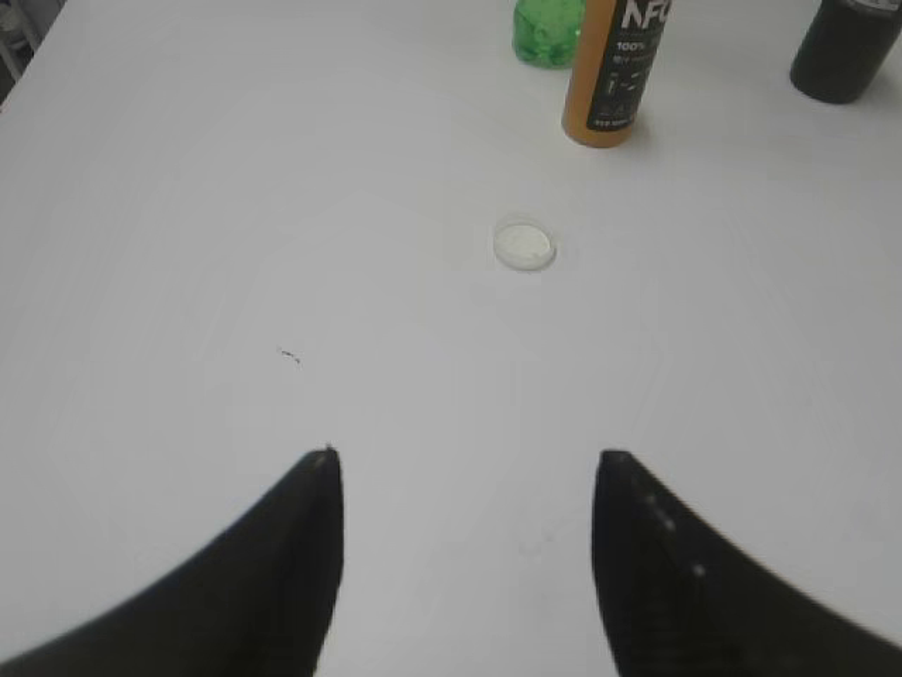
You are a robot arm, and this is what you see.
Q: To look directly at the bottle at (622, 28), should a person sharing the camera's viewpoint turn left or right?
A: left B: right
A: B
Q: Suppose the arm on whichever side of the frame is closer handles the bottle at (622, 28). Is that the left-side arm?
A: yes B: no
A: B
